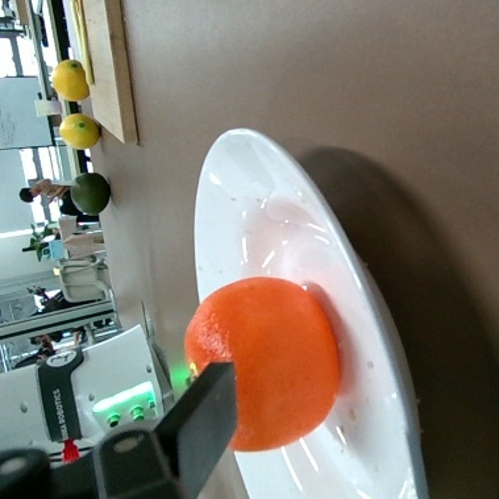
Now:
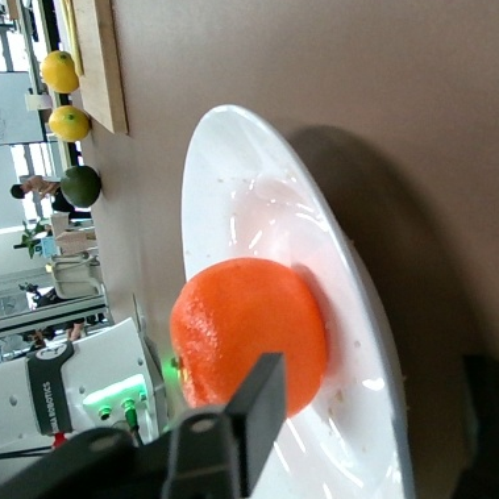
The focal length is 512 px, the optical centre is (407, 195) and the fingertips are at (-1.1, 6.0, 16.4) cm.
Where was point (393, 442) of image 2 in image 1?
[408, 464]
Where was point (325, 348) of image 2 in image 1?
[338, 367]
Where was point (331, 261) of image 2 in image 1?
[344, 281]
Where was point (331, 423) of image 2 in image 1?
[343, 441]
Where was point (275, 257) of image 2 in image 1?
[288, 276]
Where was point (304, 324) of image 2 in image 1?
[317, 344]
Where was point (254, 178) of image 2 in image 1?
[267, 197]
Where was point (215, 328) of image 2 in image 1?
[230, 349]
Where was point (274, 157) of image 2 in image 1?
[287, 179]
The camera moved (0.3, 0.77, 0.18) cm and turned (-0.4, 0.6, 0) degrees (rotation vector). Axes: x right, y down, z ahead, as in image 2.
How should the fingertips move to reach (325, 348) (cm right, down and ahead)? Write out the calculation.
Same point in image 1: (338, 367)
Lens distortion: small, but the parallax is too slight for a reliable depth
Estimated depth ~ 22.2 cm
Right of the camera = (x - centre x) * depth / focal length = (325 - 407) * 22.2 / 512 = -3.6 cm
Down from the camera = (y - centre y) * depth / focal length = (348 - 195) * 22.2 / 512 = 6.6 cm
Offset = (right, down, depth) - fingertips = (-3.6, 6.6, 22.2) - (-1.1, 6.0, 16.4) = (-2.5, 0.6, 5.8) cm
Between the fingers? no
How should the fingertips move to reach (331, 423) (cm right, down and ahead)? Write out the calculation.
Same point in image 1: (343, 441)
Lens distortion: small
Corrected for the turn = (343, 441) rotated by (0.4, -0.6, 0) degrees = (338, 437)
Disparity in y = 437 - 423 = 14 px
Pixels from centre = 437 - 195 = 242 px
Depth = (focal length * move down - pixels from centre * move ahead) / disparity = (512 * 0.77 - 242 * 0.18) / 14 = (394.24 - 43.56) / 14 = 350.68 / 14 = 25.0 cm
Right of the camera = (x - centre x) * depth / focal length = (331 - 407) * 25.0 / 512 = -3.7 cm
Down from the camera = (y - centre y) * depth / focal length = (423 - 195) * 25.0 / 512 = 11.1 cm
Offset = (right, down, depth) - fingertips = (-3.7, 11.1, 25.0) - (-1.1, 6.0, 16.4) = (-2.6, 5.1, 8.6) cm
Between the fingers? no
